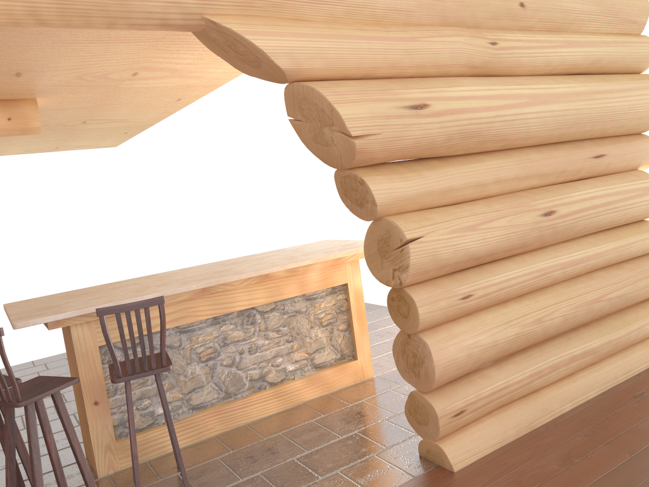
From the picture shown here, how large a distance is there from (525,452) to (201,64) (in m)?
3.94

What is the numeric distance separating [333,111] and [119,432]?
9.45 feet

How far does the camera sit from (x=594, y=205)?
14.2ft

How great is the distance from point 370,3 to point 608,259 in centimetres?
283

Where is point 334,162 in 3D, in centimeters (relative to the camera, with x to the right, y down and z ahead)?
(6, -49, 339)

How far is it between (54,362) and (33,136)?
3057 mm

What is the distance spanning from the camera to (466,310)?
12.1 feet

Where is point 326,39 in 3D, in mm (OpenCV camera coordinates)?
(9, -1122, 3094)

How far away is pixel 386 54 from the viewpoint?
3335mm

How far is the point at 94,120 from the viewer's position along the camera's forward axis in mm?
6961

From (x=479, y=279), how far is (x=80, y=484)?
124 inches

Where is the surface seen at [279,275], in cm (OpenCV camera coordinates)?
(-38, 27, 477)

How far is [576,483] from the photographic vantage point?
321cm

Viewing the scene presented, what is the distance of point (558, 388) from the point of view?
4185 mm

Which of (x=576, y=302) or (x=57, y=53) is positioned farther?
(x=576, y=302)

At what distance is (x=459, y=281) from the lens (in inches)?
145

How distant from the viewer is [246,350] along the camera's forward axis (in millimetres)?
4752

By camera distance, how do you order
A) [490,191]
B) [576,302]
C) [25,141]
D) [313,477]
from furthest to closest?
[25,141]
[576,302]
[490,191]
[313,477]

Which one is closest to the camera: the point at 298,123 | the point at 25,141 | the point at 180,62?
the point at 298,123

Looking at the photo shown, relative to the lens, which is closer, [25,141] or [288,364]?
[288,364]

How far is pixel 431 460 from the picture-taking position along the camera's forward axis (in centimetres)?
367

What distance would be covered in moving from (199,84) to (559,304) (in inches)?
155

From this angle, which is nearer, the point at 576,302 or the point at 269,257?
the point at 576,302
